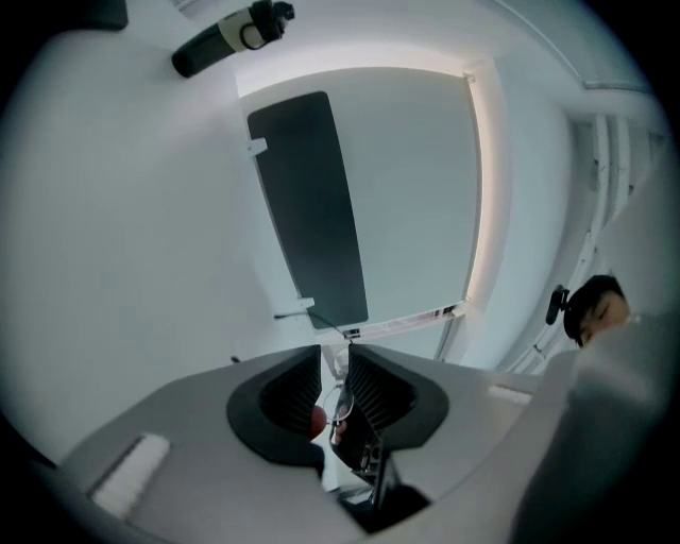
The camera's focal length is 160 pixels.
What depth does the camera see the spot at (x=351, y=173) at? It's roughly 606 mm from the lens.
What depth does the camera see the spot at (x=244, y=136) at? It's roughly 338 mm from the lens.
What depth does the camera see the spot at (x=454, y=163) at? It's roughly 584 mm from the lens.
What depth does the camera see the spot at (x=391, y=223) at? It's roughly 720 mm from the lens.
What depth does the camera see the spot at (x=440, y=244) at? It's roughly 783 mm from the lens.
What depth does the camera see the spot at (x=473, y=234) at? It's roughly 761 mm from the lens.
